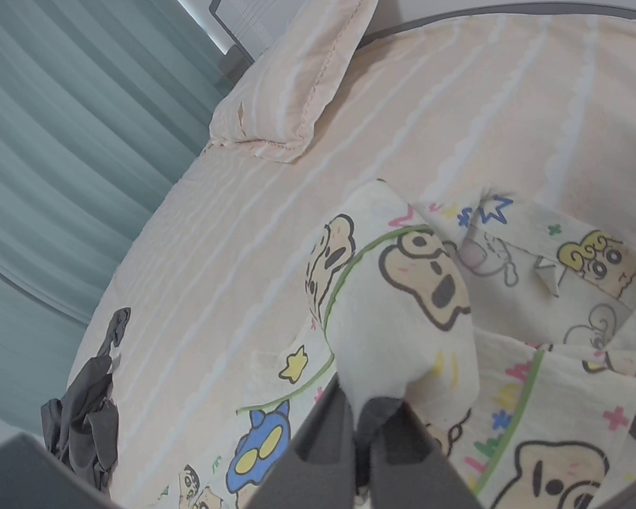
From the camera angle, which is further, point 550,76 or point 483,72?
point 483,72

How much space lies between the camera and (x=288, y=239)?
0.239m

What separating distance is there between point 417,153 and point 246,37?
41.30 inches

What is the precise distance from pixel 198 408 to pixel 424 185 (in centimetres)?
28.4

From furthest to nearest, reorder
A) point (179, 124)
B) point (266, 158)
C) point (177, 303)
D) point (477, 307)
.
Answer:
point (179, 124)
point (266, 158)
point (177, 303)
point (477, 307)

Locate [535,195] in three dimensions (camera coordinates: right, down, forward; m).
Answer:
(0.135, -0.036, 0.114)

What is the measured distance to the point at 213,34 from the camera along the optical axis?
94.7 cm

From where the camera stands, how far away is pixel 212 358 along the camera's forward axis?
22.4cm

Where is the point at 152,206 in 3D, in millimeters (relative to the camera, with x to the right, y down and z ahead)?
(-937, -256, 1245)

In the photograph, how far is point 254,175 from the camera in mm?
381

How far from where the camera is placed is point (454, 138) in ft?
0.588

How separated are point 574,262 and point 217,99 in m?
1.651

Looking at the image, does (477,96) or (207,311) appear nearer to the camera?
(477,96)

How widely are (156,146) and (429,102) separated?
4.654 feet

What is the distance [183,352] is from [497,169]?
1.170 feet

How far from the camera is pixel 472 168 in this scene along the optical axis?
6.05 inches

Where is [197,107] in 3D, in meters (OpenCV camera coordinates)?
(-0.711, -0.814, 1.204)

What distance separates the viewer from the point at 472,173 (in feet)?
0.498

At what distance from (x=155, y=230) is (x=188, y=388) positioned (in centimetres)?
66.0

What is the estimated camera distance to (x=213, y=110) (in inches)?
50.00

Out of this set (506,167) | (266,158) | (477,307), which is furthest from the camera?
(266,158)

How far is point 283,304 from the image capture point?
200 mm

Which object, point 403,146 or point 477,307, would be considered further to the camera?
point 403,146
